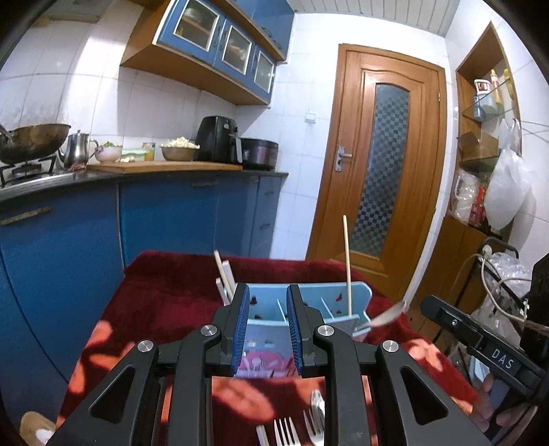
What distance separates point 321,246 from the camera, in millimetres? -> 1571
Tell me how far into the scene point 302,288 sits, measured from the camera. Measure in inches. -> 10.1
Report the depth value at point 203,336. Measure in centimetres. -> 7.4
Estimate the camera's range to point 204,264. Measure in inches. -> 18.7
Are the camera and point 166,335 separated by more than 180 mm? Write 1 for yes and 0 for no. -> 1
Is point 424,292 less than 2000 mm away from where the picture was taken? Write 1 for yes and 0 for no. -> 1
